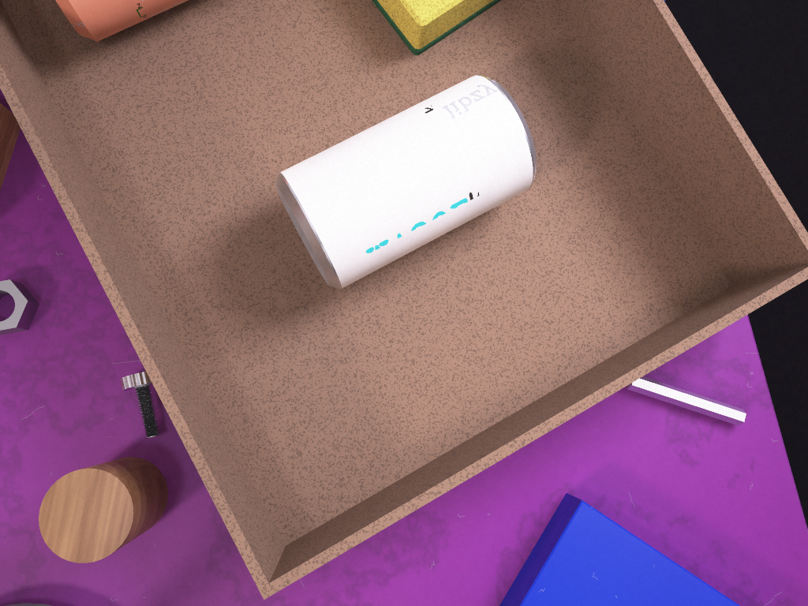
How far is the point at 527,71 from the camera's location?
40.2 cm

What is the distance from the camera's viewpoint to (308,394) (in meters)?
0.367

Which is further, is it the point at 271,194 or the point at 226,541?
the point at 271,194

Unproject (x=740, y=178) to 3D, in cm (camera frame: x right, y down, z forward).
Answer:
(17.0, -6.3, 34.1)

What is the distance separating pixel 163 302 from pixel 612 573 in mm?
274

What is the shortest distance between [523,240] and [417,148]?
0.322ft

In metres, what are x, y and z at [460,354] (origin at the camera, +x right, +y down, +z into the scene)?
(0.031, 0.029, 0.376)

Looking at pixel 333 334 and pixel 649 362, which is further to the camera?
pixel 333 334

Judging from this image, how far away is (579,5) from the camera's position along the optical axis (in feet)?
1.289

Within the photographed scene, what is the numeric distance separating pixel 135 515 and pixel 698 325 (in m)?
0.278

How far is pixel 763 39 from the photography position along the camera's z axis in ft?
2.363

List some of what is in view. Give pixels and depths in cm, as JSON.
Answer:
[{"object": "cylinder", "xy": [102, 508], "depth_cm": 30.0}]

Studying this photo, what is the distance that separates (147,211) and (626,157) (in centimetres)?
27.7

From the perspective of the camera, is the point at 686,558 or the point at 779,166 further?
the point at 779,166

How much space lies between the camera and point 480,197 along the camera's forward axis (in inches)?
13.27

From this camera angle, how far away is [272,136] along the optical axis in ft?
1.262

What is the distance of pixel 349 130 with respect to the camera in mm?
389

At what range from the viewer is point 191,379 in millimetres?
345
